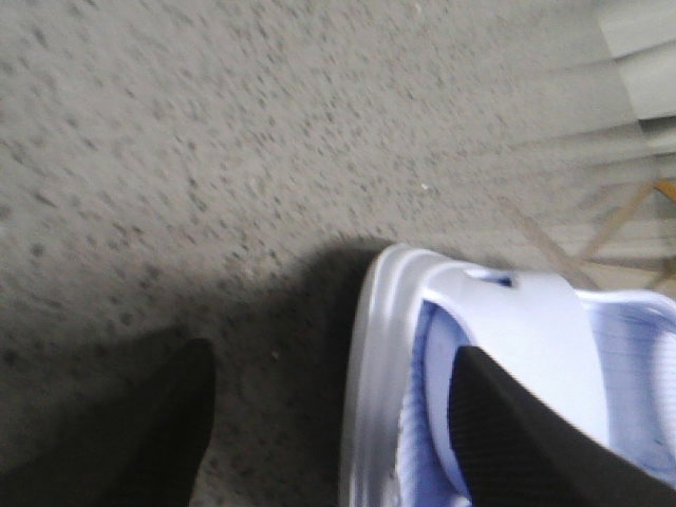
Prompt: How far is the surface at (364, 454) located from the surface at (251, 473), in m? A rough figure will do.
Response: 0.03 m

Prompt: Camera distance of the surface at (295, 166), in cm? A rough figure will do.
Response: 16 cm

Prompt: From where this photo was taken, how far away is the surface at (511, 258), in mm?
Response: 310 mm

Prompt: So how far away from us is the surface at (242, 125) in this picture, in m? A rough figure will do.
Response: 0.15 m

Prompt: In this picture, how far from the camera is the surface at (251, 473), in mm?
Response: 141 mm

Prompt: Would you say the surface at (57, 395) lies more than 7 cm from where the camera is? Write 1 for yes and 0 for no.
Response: 1

